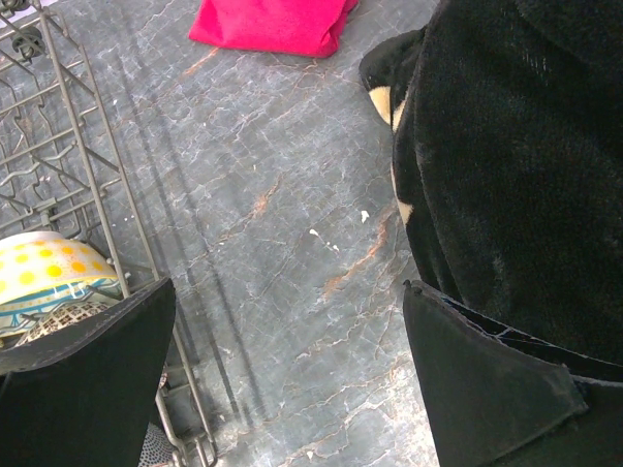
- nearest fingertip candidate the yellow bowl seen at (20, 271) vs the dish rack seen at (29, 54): yellow bowl
